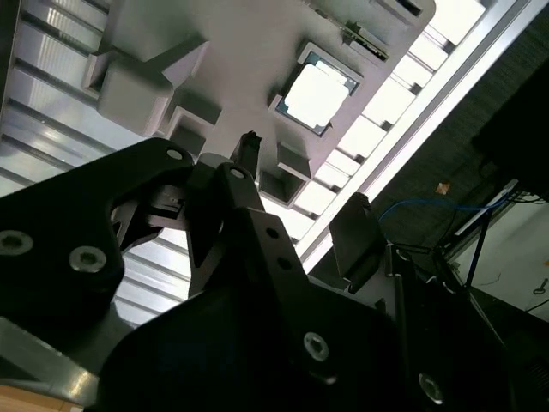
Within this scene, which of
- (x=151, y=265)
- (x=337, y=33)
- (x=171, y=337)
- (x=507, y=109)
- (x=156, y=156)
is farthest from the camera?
(x=507, y=109)

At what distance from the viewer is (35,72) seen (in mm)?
292

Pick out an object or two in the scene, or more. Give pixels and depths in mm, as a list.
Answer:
- cpu (316, 93): 278 mm

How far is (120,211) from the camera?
90 millimetres

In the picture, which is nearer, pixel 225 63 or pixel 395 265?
pixel 395 265

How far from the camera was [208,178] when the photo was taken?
0.115 metres

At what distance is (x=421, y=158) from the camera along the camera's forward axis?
1221mm

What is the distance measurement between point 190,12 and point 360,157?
196mm

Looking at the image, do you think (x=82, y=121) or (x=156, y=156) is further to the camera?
(x=82, y=121)

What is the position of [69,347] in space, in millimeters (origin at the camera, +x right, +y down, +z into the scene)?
(-34, 24, 56)

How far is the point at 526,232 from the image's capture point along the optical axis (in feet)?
4.037

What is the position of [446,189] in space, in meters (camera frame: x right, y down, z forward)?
(0.658, -0.057, 1.285)

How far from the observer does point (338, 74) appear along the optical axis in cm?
27.3

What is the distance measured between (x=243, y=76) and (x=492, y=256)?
53.81 inches

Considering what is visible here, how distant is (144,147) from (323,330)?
78 mm

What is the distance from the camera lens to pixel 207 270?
10.1cm

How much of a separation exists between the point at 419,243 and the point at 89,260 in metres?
1.521

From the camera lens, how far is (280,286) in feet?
0.242
